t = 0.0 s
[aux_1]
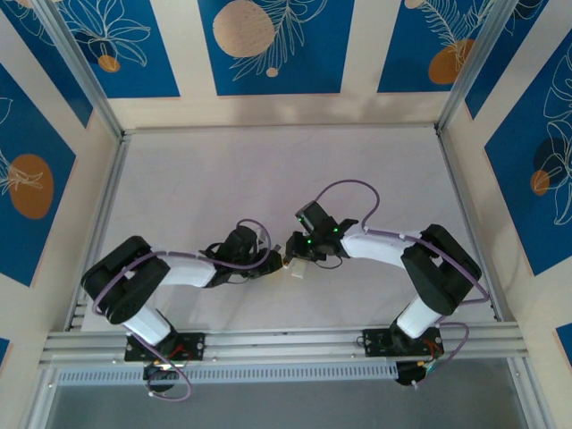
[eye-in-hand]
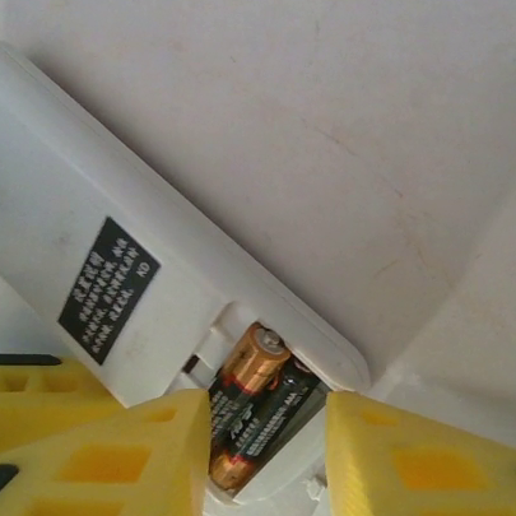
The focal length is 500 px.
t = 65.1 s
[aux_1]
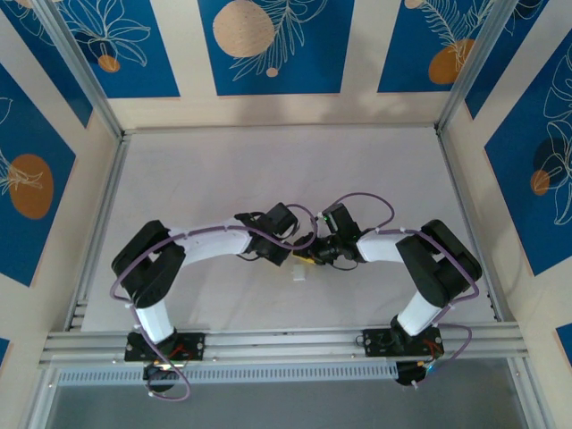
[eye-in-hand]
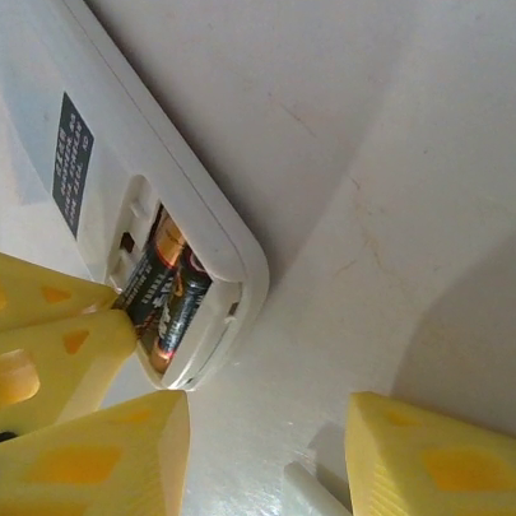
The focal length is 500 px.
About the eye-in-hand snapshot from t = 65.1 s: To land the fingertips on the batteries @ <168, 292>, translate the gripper 21 millimeters to the left, 14 millimeters up and 21 millimeters forward.
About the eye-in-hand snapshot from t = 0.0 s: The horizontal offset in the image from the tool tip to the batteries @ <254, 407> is 3 millimeters to the left.
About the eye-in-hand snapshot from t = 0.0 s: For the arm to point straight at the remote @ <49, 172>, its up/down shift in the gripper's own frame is 31 millimeters up.
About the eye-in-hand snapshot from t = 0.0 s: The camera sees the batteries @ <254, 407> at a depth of 109 millimeters.
